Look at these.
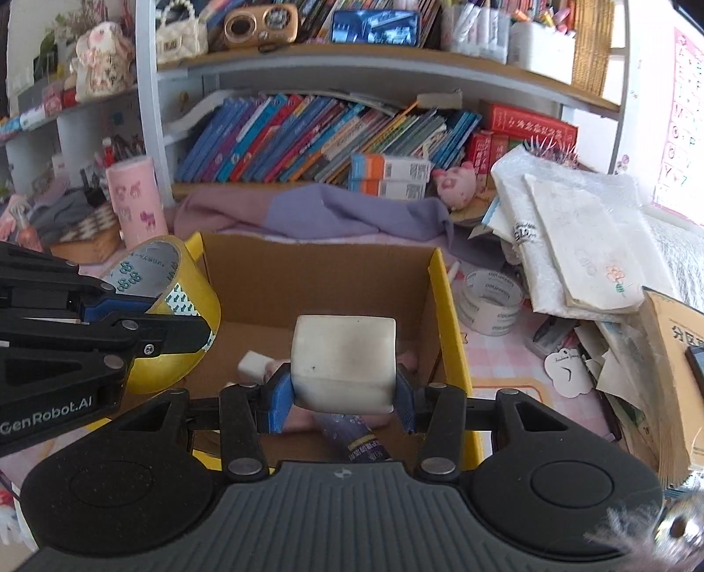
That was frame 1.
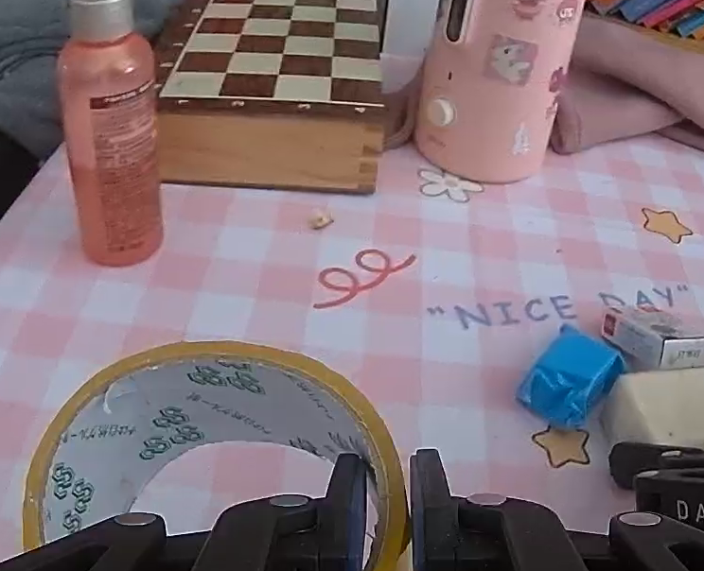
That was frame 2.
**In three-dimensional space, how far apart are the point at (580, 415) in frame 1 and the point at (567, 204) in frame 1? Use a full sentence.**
The distance from the point at (580, 415) in frame 1 to the point at (567, 204) in frame 1 is 31.6 centimeters.

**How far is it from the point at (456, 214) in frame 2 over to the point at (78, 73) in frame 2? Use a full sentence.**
Between the point at (456, 214) in frame 2 and the point at (78, 73) in frame 2, the distance is 21.9 centimeters.

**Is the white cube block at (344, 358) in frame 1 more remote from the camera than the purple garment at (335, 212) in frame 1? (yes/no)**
No

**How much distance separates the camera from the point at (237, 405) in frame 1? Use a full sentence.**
The z-distance from the camera to the point at (237, 405) in frame 1 is 8.4 centimeters.

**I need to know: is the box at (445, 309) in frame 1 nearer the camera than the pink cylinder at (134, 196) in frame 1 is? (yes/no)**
Yes

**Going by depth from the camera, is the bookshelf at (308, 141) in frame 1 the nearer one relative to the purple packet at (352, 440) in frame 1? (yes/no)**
No

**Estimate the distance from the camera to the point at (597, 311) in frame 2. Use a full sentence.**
The distance between the lens and the point at (597, 311) in frame 2 is 34.8 centimeters.

